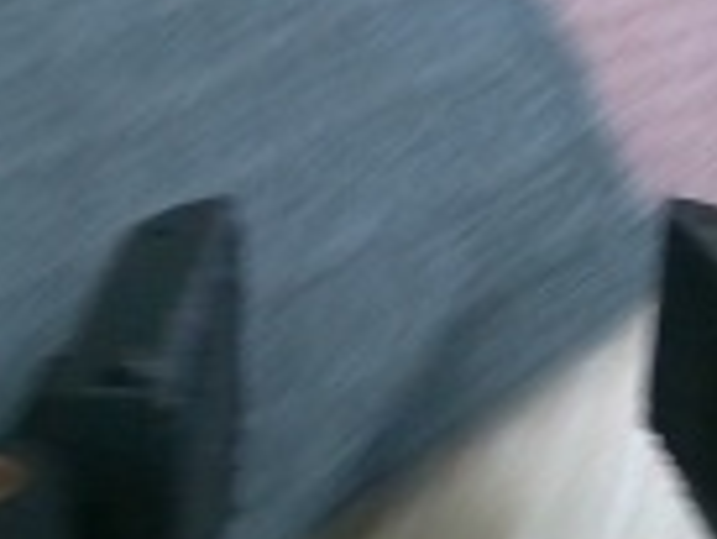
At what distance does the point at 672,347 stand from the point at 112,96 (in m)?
0.072

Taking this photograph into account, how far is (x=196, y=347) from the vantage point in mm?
81

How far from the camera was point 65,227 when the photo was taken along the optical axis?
12.7 centimetres

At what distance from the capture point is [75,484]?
72mm

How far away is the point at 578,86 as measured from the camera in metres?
0.135

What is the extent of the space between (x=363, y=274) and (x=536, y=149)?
25 mm

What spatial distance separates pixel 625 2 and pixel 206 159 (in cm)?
5.6

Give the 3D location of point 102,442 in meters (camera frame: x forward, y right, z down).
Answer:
(0.072, -0.016, 0.011)

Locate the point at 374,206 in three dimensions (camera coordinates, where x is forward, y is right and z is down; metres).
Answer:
(0.127, 0.002, -0.007)

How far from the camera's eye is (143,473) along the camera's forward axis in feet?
0.237

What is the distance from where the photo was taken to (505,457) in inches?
5.16

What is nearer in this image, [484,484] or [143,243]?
[143,243]

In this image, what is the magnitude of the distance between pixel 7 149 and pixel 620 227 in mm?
72

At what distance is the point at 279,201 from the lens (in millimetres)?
126

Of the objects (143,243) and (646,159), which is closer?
(143,243)

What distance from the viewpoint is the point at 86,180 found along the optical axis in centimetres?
12.9

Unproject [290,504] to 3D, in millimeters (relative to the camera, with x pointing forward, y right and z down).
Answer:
(122, -7, 25)

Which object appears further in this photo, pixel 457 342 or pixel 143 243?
pixel 457 342

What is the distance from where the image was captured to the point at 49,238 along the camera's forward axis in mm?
126

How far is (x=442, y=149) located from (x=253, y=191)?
22mm

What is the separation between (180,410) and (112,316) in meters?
0.011
